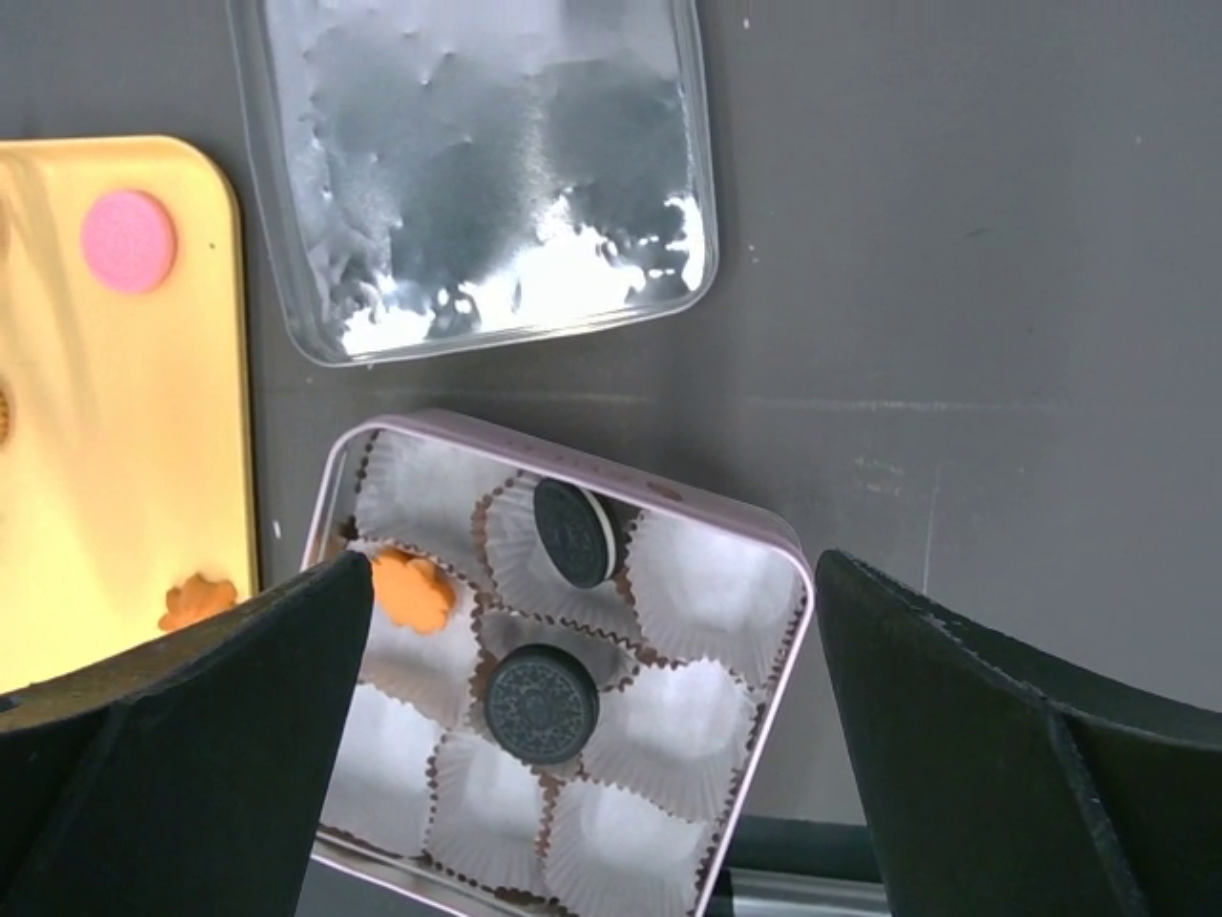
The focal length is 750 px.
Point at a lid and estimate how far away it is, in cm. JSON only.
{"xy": [499, 172], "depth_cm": 30.5}
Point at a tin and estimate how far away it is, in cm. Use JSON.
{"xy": [611, 488], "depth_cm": 26.3}
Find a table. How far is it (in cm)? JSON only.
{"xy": [955, 287], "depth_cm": 28.4}
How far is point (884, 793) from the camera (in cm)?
11.4
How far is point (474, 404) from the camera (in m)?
0.32
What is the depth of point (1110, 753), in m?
0.06
